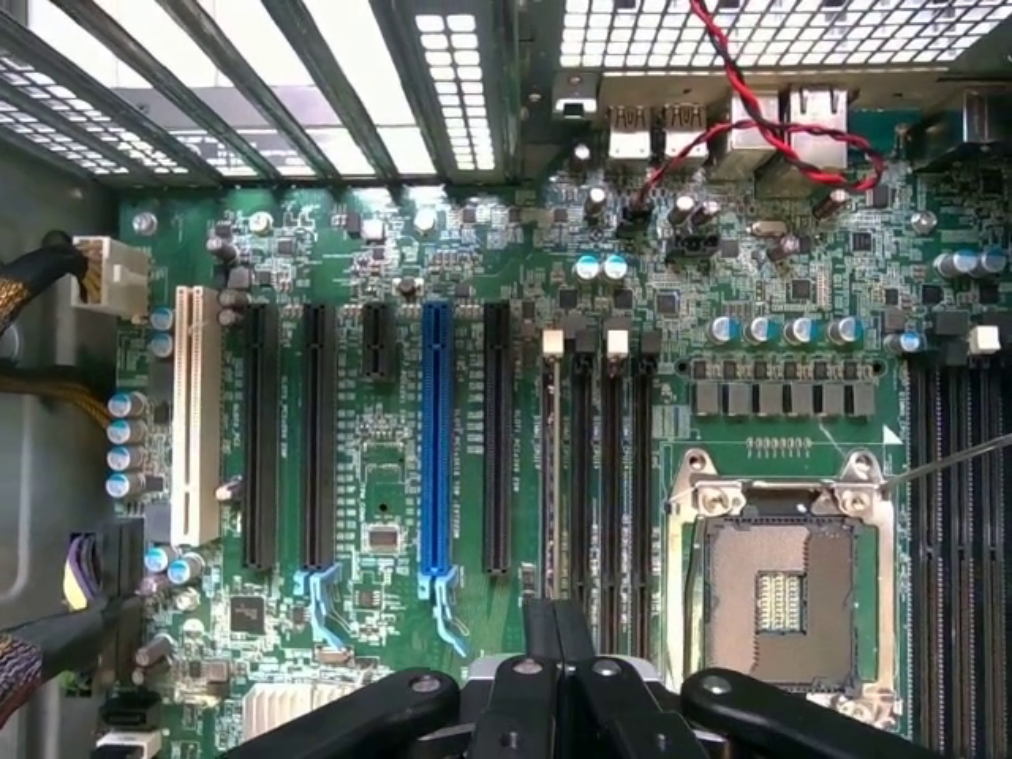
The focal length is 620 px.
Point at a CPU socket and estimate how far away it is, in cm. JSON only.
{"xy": [785, 589], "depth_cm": 20.9}
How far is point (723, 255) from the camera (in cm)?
21.3
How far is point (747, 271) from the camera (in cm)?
21.4
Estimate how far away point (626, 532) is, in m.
0.211
